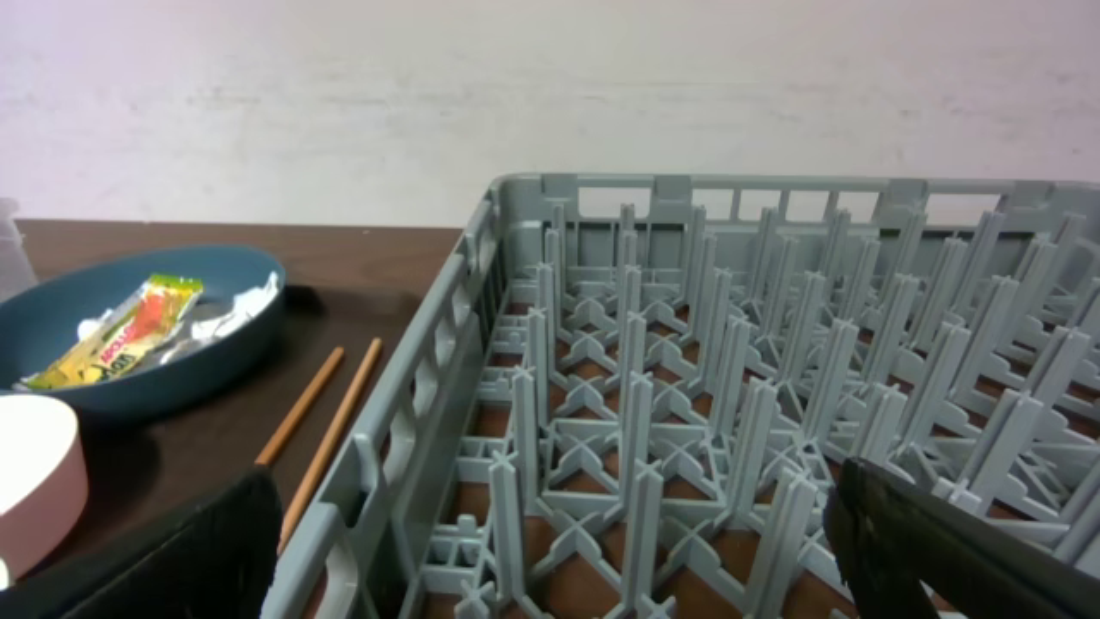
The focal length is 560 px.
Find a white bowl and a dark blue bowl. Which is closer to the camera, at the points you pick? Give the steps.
White bowl: pixel (28, 516), depth ≈ 25.3 cm
Dark blue bowl: pixel (43, 315), depth ≈ 41.1 cm
Depths: 25.3 < 41.1
Closer: white bowl
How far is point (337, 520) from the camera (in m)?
0.183
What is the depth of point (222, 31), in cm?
54.8
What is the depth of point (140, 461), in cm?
32.8
